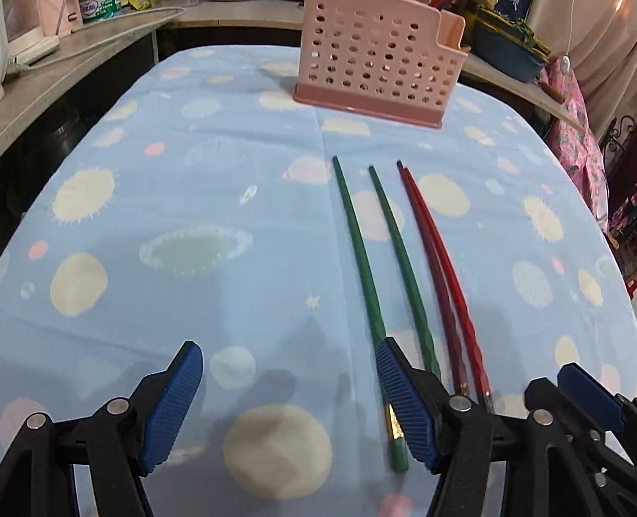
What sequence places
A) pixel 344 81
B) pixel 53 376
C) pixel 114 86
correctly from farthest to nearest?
pixel 114 86
pixel 344 81
pixel 53 376

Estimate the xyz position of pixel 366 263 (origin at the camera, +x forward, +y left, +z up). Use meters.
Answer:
(0.200, -0.031, -0.003)

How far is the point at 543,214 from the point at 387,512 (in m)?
0.328

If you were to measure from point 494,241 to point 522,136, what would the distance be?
0.311 meters

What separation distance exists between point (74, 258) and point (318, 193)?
189 millimetres

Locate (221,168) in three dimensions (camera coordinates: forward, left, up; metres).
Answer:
(0.236, 0.078, 0.074)

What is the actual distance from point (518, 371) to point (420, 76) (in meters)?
0.302

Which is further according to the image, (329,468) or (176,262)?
(176,262)

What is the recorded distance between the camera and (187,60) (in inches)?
15.08

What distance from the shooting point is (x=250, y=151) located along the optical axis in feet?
0.829

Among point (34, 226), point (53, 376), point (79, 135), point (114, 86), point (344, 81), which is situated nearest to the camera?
point (53, 376)

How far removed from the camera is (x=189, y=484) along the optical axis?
0.367 feet

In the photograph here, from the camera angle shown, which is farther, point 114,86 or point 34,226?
point 114,86

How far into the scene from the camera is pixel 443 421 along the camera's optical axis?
0.073m

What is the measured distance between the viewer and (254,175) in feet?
0.773

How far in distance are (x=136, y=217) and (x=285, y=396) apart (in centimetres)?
16.1

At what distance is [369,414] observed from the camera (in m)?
0.149

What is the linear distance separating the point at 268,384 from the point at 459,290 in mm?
141

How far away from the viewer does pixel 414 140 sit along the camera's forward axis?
0.999ft

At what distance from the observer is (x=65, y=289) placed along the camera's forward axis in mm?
153

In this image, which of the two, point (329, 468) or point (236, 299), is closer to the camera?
point (329, 468)

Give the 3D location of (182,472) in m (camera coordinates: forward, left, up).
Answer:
(0.115, 0.064, -0.106)

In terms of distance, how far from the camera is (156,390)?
77 millimetres
